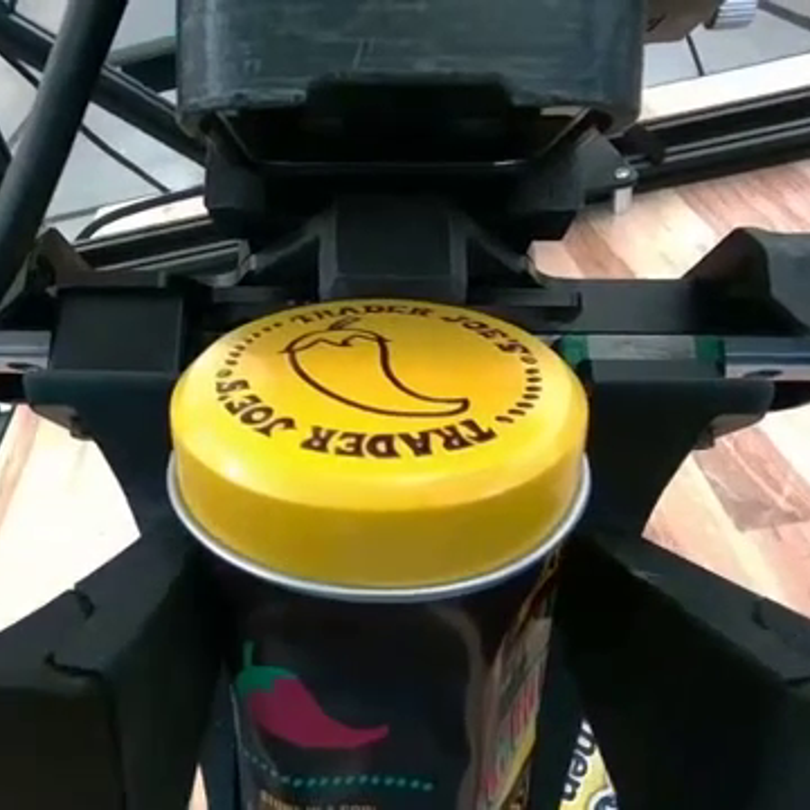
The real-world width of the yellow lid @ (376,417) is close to 43 millimetres.
